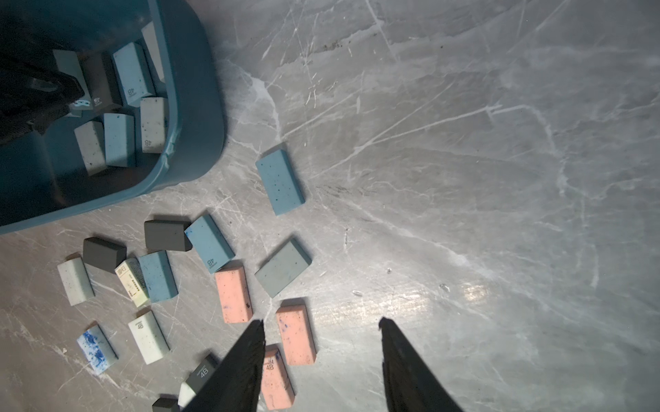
**If this picture were rotated 90 degrees counterclockwise, which of the pink eraser located at (292, 315) or the grey-blue eraser located at (273, 166) would be further left?**
The grey-blue eraser.

**Judged from the camera's view, is the sentence 'the grey-blue eraser located at (273, 166) is not on the gripper's left' true or false?**
False.

